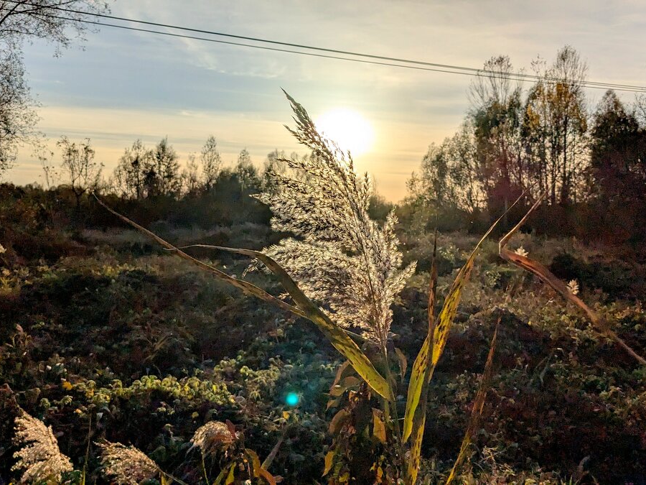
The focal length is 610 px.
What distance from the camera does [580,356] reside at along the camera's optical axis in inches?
249

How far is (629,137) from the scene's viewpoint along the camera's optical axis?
22.5 meters

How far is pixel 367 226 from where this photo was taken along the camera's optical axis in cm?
116

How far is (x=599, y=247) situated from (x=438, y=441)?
13837 mm

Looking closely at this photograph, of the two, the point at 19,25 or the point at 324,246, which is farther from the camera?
the point at 19,25

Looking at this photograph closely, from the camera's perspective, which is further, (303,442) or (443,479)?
(303,442)

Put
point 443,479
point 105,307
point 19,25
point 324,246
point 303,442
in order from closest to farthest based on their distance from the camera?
point 324,246 < point 443,479 < point 303,442 < point 105,307 < point 19,25

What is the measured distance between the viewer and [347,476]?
63.1 inches

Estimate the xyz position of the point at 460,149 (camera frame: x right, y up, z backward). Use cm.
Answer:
(678, 460, -3009)

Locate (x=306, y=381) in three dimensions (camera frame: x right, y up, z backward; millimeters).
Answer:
(-147, -1203, -5284)

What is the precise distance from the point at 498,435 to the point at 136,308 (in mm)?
4669

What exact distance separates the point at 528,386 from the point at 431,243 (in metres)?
9.48

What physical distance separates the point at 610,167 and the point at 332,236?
23194mm

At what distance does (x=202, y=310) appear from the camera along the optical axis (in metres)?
7.64

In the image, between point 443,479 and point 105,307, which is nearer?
point 443,479

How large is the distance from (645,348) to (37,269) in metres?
8.58

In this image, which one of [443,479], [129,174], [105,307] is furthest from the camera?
[129,174]

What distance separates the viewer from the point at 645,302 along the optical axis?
359 inches

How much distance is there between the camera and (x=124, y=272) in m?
9.23

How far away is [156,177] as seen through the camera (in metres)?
29.0

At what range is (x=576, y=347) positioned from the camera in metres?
6.46

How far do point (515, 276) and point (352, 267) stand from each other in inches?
368

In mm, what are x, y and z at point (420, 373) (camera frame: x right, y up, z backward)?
(187, -252, -1174)
